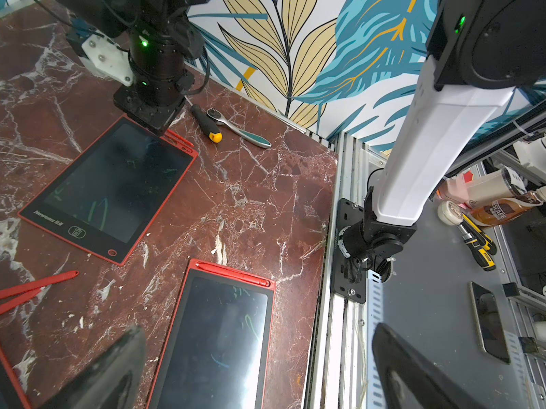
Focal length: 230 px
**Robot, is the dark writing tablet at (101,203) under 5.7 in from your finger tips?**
no

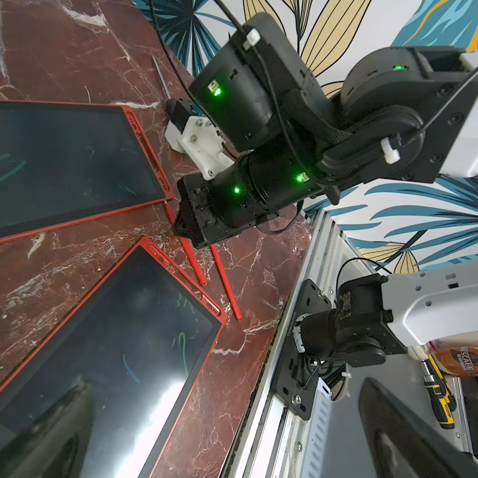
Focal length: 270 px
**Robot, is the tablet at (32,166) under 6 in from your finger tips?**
no

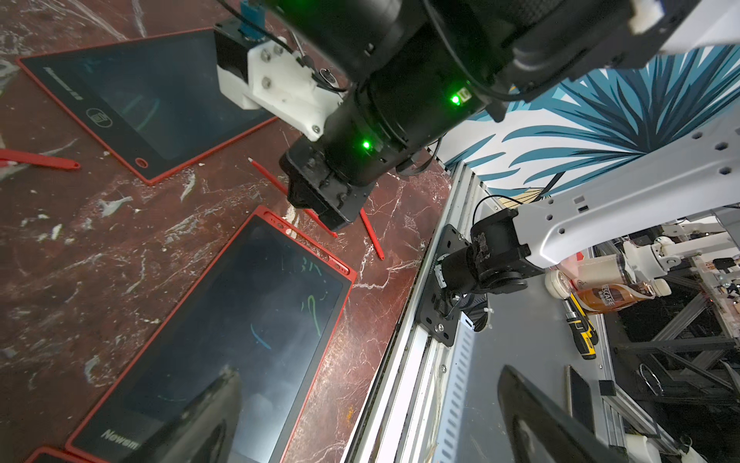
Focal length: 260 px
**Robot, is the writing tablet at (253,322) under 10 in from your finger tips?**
yes

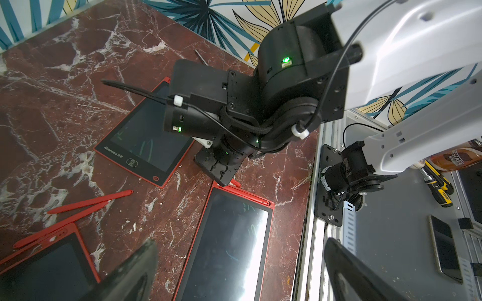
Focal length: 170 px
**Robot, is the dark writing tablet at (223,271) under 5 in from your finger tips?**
no

